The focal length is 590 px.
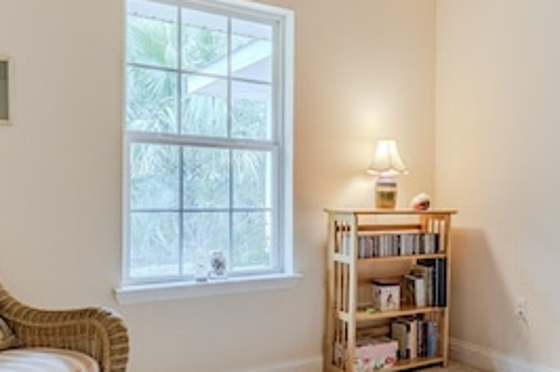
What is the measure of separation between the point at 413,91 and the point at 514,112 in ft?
2.42

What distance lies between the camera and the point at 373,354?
3296 millimetres

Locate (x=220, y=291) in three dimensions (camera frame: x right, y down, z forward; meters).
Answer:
(-0.28, 0.55, 3.16)

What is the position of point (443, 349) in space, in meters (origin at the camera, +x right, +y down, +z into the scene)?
(1.01, 1.02, 3.50)

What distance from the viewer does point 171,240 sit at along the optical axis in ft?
10.4

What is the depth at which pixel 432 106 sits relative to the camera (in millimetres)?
3839

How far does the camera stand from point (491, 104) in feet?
11.2

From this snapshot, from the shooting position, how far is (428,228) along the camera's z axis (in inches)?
143

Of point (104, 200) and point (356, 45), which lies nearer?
point (104, 200)

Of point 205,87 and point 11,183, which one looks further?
point 205,87

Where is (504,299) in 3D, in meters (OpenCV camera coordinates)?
(1.33, 0.67, 3.29)

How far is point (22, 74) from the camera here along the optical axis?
280cm

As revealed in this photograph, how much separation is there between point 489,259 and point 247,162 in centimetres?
154

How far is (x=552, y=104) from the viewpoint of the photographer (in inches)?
118

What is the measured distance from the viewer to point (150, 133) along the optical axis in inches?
123

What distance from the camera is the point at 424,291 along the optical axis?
3468 millimetres

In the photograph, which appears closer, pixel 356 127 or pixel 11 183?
pixel 11 183

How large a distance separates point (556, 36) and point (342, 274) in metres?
1.76

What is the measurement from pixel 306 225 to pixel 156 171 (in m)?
0.85

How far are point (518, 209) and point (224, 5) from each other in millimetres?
1962

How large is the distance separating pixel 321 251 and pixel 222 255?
58 centimetres
